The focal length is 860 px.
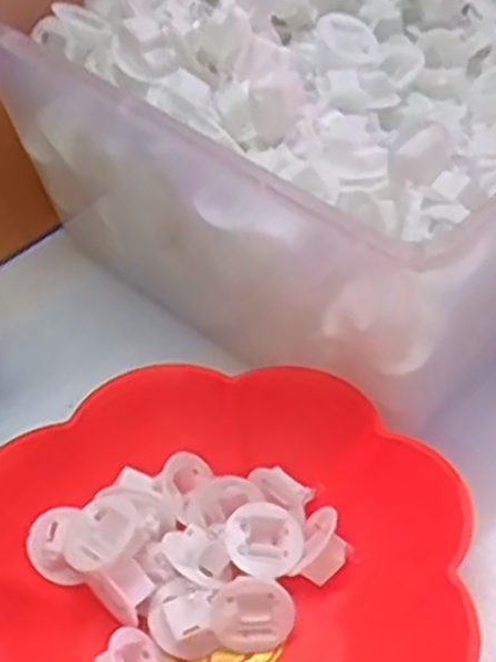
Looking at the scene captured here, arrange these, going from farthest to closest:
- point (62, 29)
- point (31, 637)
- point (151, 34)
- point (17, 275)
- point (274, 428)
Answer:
point (17, 275) → point (62, 29) → point (151, 34) → point (274, 428) → point (31, 637)

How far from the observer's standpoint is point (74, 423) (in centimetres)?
37.5

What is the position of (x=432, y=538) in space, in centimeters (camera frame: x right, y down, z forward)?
(7.3, 8.1, 32.5)

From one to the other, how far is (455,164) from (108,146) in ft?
0.494

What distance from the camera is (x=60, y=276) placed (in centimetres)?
50.2

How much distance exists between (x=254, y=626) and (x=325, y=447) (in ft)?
0.272

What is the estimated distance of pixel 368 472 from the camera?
1.165ft

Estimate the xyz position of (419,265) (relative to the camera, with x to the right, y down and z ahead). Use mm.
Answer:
(56, -21, 281)

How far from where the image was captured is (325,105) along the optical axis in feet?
1.447

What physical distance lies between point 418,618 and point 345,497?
0.229 feet

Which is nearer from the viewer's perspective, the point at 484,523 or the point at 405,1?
the point at 484,523

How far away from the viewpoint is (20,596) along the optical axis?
33.8cm

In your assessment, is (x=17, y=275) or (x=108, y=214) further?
(x=17, y=275)

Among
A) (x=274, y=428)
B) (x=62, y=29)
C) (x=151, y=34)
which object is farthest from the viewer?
(x=62, y=29)

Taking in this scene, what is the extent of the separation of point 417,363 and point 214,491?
10.1 centimetres

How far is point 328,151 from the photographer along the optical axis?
1.306 feet

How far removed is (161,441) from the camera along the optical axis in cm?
38.2

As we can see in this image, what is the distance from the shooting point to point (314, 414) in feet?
1.220

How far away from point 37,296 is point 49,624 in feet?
0.679

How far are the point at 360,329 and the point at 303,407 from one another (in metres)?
0.052

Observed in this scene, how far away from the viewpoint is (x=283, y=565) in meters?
0.343

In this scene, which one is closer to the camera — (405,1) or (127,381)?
(127,381)

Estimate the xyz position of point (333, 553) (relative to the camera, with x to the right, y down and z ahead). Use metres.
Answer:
(0.034, 0.090, 0.340)
